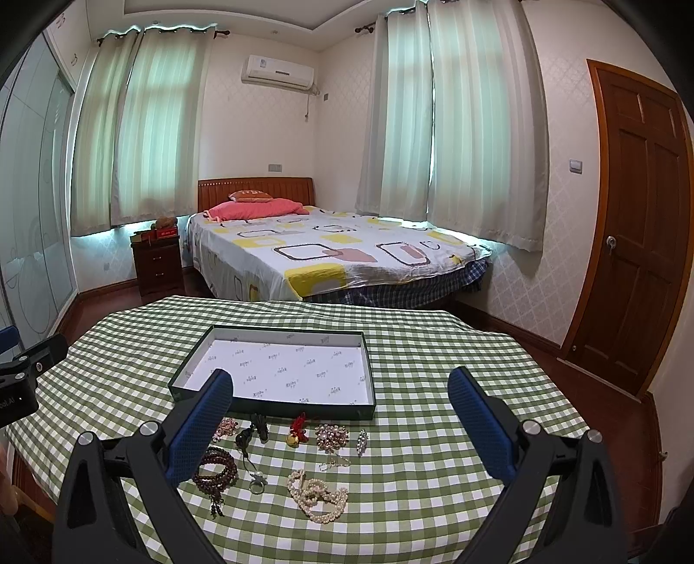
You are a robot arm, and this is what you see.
What is the distance between the camera and the spot at (287,218)? Reply in plain English.
Answer: The depth is 216.4 cm.
Next: depth of the spot at (224,106) minus depth of the spot at (401,278). Reply in plain English.
Answer: 98.6 cm more distance.
From the spot at (287,218), how far is the spot at (514,403)? Reply in plain English.
Answer: Just about 212.3 cm.
Which is farther from the spot the photo was taken from, the spot at (436,424) or the spot at (185,258)? Reply in plain English.
Answer: That's the spot at (185,258).
Is the spot at (347,400) at less than 18 cm from the camera? Return a boolean.
Answer: False
